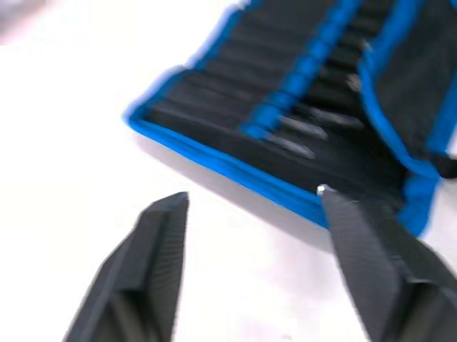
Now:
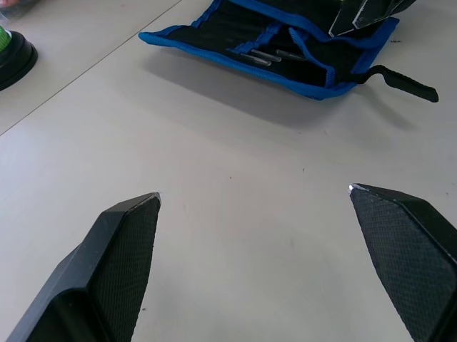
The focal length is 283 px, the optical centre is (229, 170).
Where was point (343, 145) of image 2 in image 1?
hidden
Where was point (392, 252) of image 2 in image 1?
on the gripper
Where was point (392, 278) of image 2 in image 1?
on the gripper
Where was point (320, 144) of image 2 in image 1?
hidden
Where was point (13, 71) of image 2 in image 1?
out of view
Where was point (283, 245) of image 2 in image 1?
out of view
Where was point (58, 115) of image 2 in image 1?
out of view
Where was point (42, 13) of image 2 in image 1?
out of view
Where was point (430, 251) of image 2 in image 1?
on the gripper
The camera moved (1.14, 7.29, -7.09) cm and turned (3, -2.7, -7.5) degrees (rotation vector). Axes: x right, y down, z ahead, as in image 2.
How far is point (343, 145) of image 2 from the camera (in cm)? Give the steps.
Match in image 1: hidden, so can't triangulate
Depth ≈ 18.8 cm
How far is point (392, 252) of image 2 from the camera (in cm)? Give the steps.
Match in image 1: it moves with the camera, so can't triangulate
Depth ≈ 7.6 cm
